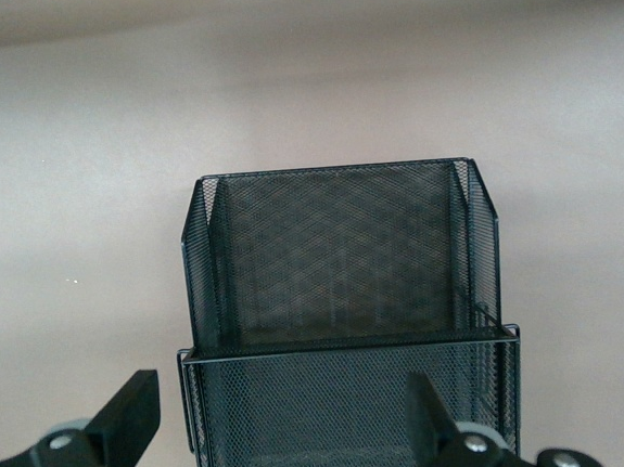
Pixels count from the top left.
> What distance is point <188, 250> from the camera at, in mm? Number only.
331
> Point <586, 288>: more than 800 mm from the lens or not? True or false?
false
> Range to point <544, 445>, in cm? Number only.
46.3
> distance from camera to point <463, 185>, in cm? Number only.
38.4
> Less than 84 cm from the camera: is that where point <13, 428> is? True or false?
true
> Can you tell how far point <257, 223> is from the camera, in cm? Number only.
44.2
